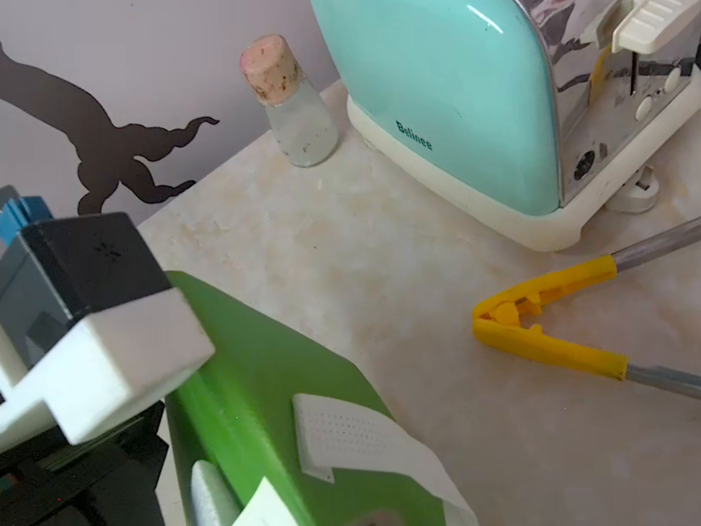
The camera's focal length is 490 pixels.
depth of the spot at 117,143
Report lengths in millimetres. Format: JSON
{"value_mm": 582}
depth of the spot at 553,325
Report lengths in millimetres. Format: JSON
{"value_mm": 353}
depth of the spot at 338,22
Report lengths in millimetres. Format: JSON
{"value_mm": 408}
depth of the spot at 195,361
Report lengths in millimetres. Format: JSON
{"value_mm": 133}
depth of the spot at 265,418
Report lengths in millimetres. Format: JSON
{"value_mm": 145}
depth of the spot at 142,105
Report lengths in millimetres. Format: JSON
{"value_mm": 569}
